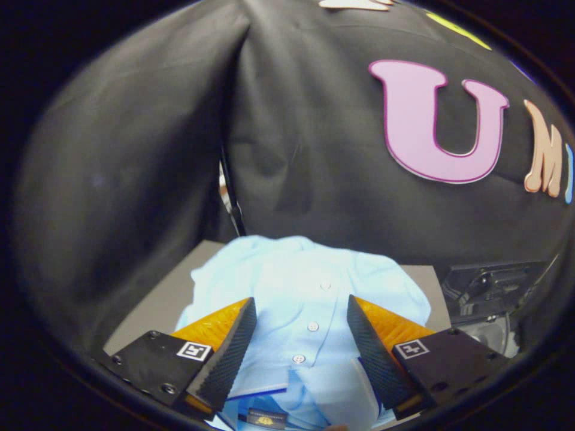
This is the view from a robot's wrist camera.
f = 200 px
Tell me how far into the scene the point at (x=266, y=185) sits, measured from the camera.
490 mm
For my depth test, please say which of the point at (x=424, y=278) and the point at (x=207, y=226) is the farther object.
The point at (x=207, y=226)
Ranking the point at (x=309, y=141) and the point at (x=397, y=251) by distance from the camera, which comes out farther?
The point at (x=397, y=251)
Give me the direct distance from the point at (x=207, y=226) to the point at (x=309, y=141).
314 mm
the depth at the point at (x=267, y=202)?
516 mm
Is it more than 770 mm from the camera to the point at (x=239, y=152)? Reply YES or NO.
NO
